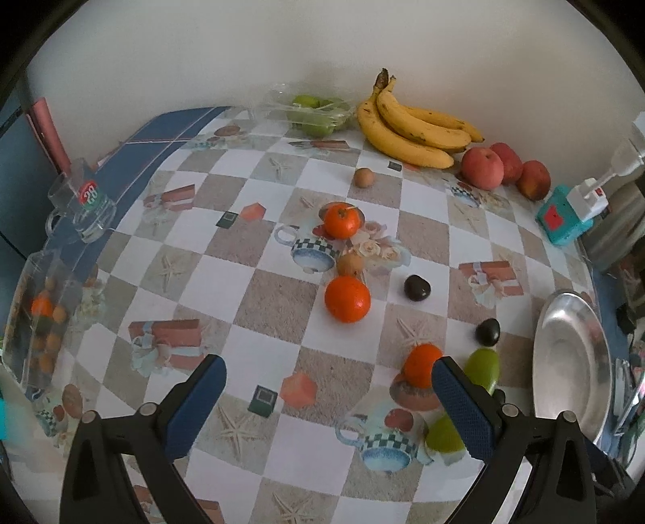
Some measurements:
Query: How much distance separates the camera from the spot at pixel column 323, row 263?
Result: 25.0 cm
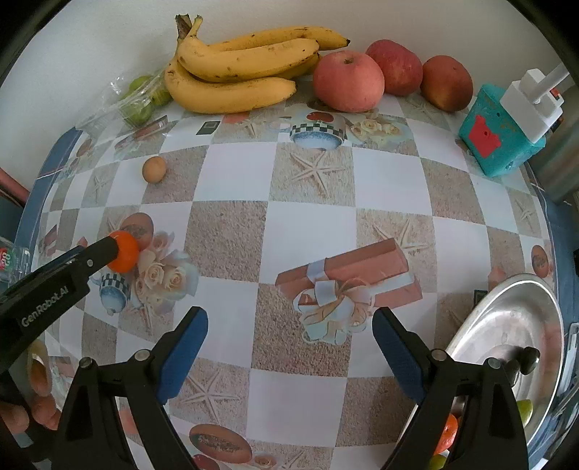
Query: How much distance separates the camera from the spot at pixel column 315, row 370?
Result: 13.3 cm
